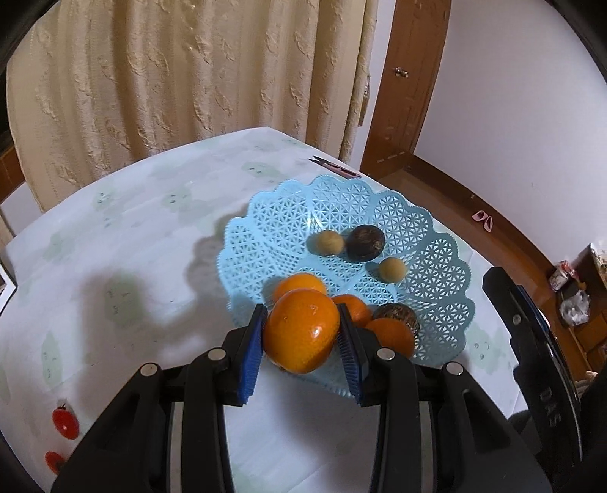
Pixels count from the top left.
What would the coordinates of the large round orange mandarin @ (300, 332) be in the camera's reference frame (x right, y down, z forward), in centimeters?
0.0, 3.4, 9.2
